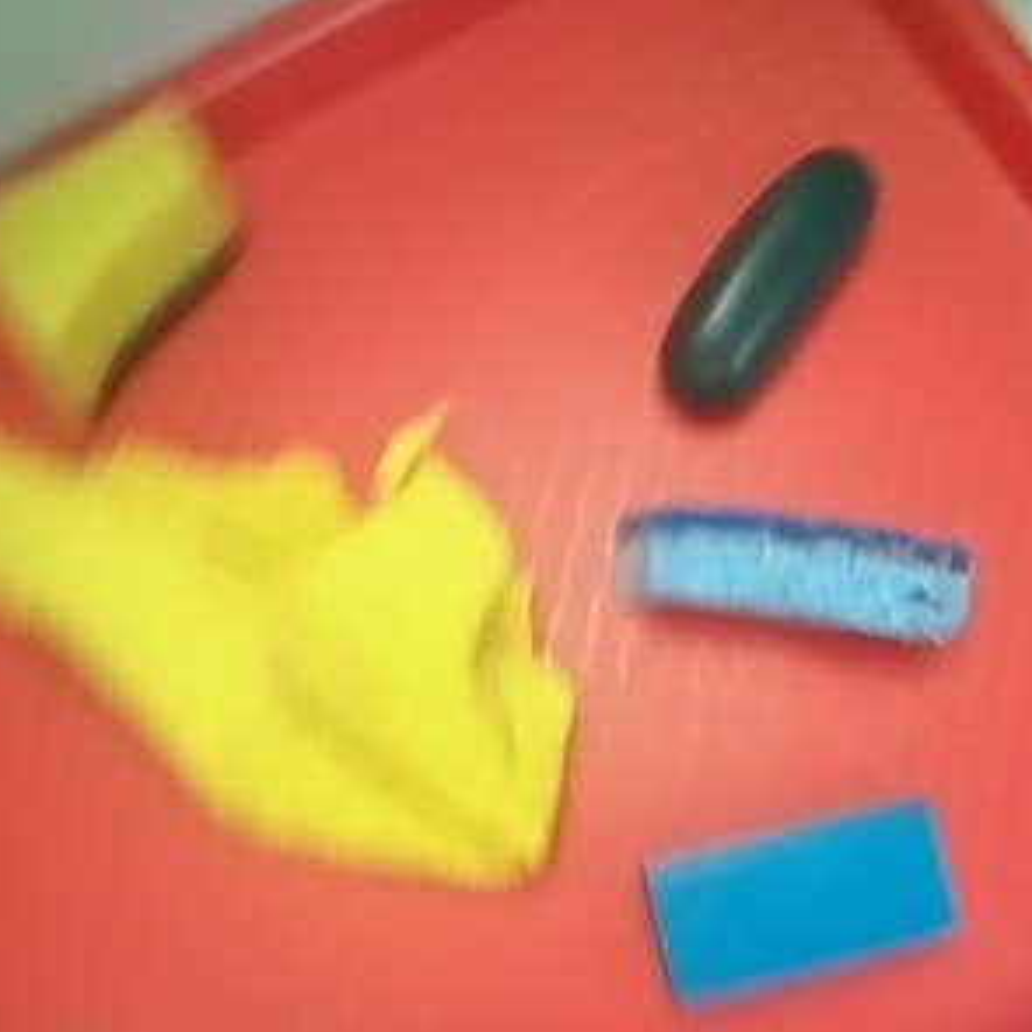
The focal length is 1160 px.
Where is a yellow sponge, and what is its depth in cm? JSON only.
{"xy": [92, 246], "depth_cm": 25.1}
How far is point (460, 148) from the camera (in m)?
0.28
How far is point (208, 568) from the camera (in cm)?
24.3
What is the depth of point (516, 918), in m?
0.25
